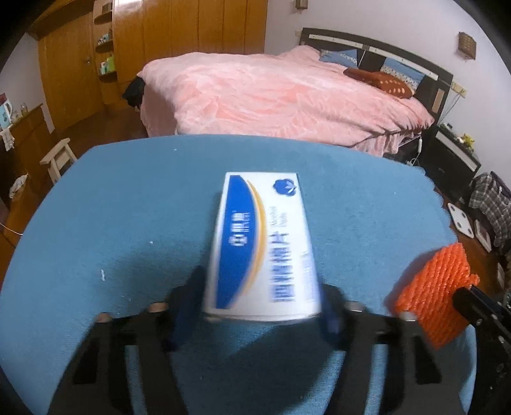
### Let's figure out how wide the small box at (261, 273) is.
Approximately 5.5 cm

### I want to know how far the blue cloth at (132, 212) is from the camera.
Approximately 15.5 cm

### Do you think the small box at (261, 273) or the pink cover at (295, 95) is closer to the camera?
The small box

